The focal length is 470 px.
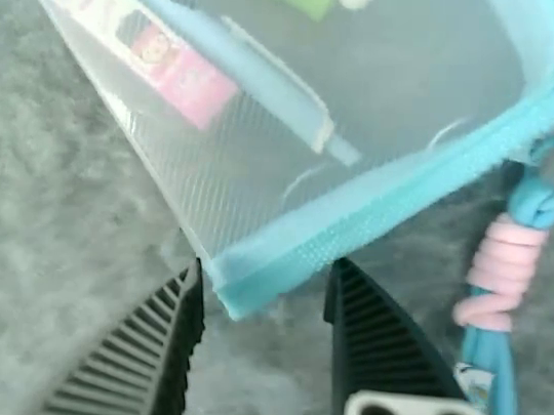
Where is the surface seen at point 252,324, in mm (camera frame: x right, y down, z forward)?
(-7, 33, 132)

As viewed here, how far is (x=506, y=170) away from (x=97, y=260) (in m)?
0.114

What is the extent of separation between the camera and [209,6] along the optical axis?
128 mm

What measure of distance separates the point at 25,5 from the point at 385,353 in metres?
0.124

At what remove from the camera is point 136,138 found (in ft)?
0.413

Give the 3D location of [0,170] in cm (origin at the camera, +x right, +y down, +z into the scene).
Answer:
(-7.6, -1.0, 12.5)

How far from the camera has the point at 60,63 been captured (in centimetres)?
12.2

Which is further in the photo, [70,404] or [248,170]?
[248,170]

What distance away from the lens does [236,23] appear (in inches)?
5.20

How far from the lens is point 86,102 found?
0.123m

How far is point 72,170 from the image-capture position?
125mm

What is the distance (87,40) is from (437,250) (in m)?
0.110

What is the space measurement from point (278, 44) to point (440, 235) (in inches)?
2.79

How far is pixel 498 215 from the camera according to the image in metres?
0.125

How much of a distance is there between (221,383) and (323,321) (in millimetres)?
36

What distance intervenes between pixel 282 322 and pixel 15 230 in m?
0.079

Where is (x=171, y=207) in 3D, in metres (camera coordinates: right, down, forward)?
(-0.029, 0.000, 0.128)

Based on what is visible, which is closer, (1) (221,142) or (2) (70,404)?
(2) (70,404)

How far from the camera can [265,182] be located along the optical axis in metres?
0.142

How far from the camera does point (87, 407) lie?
8.6 cm
